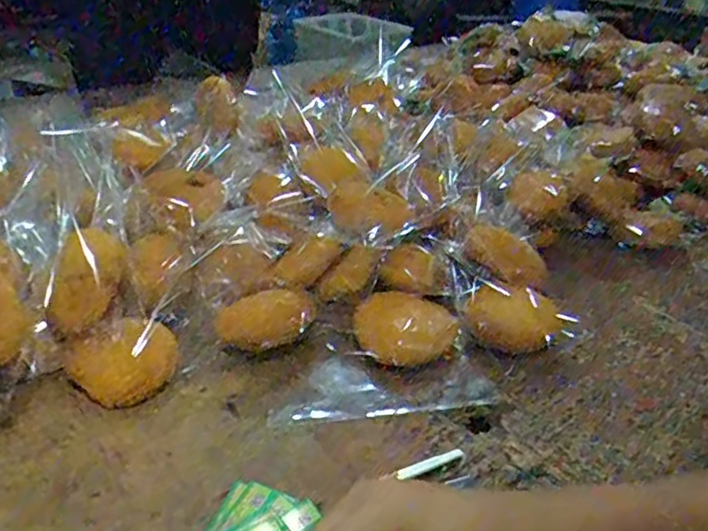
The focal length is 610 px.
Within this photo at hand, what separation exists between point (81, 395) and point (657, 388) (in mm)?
476

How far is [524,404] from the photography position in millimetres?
492

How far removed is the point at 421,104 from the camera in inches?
45.62

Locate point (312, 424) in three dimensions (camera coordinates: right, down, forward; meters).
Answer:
(-0.032, 0.123, 0.472)

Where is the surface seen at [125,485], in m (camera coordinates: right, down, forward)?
(-0.156, 0.151, 0.426)

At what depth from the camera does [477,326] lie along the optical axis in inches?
21.51

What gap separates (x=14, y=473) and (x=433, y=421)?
302mm

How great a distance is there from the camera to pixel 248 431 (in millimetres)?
471

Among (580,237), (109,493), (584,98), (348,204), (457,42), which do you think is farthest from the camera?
(457,42)

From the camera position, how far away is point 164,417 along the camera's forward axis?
1.583 ft

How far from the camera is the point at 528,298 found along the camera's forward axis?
553 millimetres

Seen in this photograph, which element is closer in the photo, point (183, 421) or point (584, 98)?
point (183, 421)

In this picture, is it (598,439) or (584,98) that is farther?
(584,98)

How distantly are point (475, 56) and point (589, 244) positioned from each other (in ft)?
1.87

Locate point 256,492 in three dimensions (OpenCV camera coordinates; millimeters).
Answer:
(-66, 154, 418)

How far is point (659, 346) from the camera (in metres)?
0.55

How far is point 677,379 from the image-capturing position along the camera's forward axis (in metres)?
0.51

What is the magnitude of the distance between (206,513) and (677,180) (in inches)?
29.93

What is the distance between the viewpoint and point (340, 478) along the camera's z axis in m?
0.43

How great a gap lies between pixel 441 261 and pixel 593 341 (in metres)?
0.16

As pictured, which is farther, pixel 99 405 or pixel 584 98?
pixel 584 98

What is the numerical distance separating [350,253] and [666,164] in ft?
1.85

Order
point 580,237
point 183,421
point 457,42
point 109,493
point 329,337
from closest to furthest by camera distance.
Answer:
point 109,493 → point 183,421 → point 329,337 → point 580,237 → point 457,42
